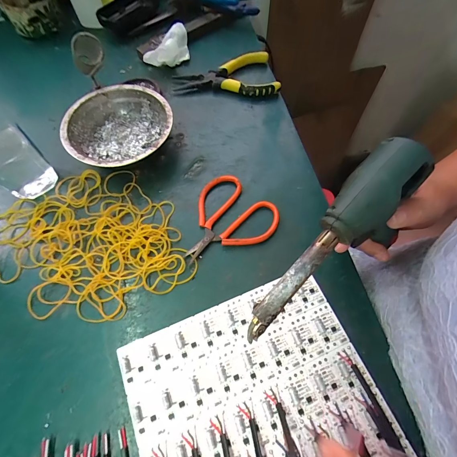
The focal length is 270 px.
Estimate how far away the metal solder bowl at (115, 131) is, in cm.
33.6
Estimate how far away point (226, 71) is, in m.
0.372
